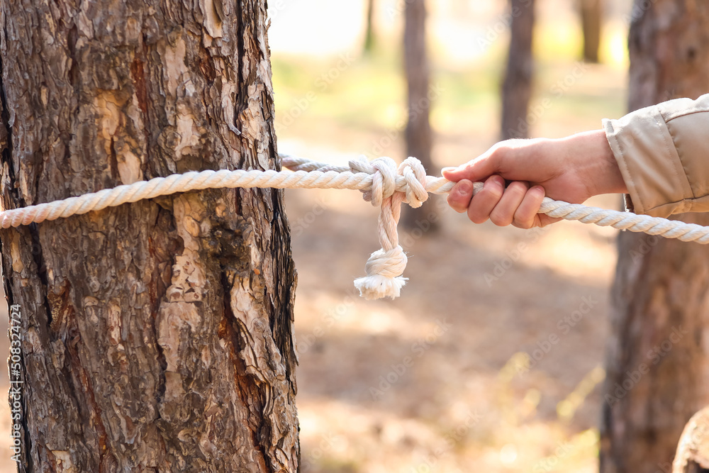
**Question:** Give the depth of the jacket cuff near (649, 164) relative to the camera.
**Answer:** about 75.4 cm

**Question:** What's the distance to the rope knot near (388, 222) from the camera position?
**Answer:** about 73.2 cm

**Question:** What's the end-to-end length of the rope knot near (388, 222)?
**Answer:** about 12.2 cm

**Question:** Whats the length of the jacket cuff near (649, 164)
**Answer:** about 10.1 cm

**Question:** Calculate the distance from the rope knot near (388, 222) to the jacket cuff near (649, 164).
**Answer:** about 25.2 cm

